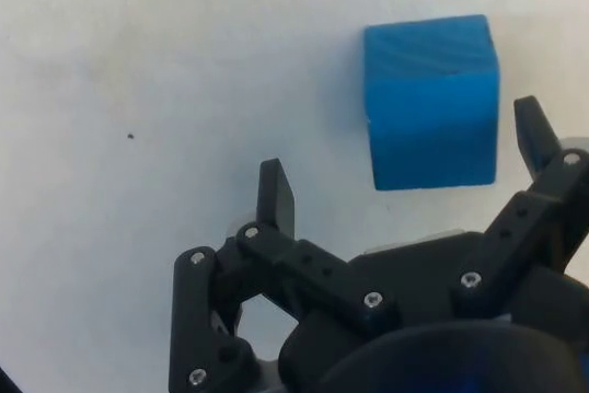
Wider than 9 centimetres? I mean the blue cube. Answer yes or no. No
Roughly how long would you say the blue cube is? Roughly 6.8 centimetres
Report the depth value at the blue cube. Roughly 24.2 centimetres
